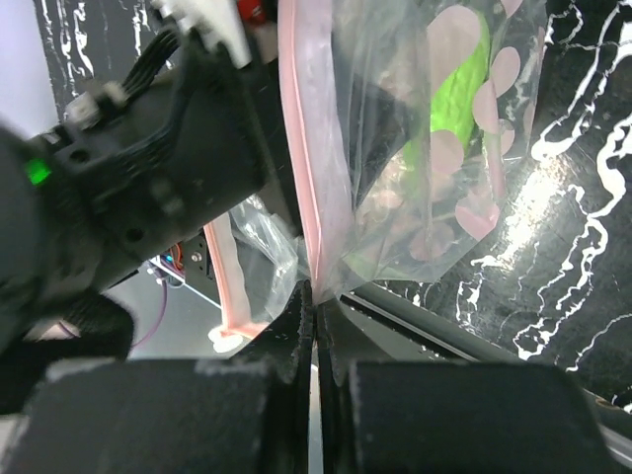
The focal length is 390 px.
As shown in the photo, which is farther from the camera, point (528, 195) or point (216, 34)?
point (528, 195)

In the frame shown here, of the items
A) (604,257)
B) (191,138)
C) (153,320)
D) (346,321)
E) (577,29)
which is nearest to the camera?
(346,321)

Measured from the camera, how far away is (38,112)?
64.5 cm

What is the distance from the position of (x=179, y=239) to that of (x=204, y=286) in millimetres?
446

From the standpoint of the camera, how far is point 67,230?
0.376ft

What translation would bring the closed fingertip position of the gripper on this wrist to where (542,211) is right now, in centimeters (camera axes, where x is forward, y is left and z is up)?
(14.3, -17.1, 4.2)

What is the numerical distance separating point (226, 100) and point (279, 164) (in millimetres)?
28

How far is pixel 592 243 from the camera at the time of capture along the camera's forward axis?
282 mm

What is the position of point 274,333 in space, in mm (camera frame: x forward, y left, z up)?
(96, 11, -23)

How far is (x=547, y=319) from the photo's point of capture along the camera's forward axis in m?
0.323

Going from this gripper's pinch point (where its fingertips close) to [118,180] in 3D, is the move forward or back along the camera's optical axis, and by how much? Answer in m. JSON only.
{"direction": "back", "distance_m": 0.025}

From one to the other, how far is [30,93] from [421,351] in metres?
0.716

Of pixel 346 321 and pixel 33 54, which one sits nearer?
pixel 346 321

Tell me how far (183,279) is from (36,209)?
0.516 meters

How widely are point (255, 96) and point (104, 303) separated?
9.5 centimetres

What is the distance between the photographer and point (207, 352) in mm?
653

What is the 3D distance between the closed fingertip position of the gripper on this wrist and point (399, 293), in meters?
0.262

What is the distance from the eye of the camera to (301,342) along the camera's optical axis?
3.55 inches

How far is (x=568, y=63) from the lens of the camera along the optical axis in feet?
0.815

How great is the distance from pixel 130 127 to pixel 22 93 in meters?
0.674

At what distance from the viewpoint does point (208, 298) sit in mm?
581

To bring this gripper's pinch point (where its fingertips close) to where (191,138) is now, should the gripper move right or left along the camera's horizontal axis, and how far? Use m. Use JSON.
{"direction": "left", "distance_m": 0.042}

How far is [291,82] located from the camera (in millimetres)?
113

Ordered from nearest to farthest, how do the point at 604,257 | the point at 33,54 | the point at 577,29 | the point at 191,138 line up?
the point at 191,138 < the point at 577,29 < the point at 604,257 < the point at 33,54

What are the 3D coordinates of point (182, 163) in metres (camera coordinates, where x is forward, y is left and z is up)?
(0.132, 0.047, 0.027)

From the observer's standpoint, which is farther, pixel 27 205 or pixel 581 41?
pixel 581 41

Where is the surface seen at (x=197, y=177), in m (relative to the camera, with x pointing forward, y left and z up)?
(0.135, 0.043, 0.022)
